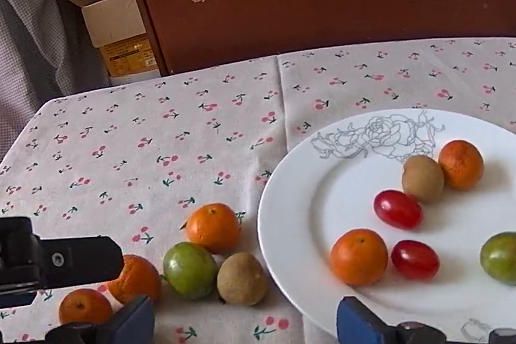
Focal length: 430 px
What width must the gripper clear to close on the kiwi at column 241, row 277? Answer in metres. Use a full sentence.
To fit around the kiwi at column 241, row 277, the fingers should spread 0.026 metres.
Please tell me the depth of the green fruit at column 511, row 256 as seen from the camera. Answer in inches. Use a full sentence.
The range from the camera to the green fruit at column 511, row 256 is 7.2 inches.
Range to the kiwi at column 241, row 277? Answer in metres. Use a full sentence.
The kiwi at column 241, row 277 sits 0.221 metres from the camera.
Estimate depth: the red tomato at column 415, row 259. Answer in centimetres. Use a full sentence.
The red tomato at column 415, row 259 is at a depth of 20.6 centimetres.
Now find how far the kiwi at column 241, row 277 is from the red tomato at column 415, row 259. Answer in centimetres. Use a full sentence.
The straight-line distance between the red tomato at column 415, row 259 and the kiwi at column 241, row 277 is 9.0 centimetres.
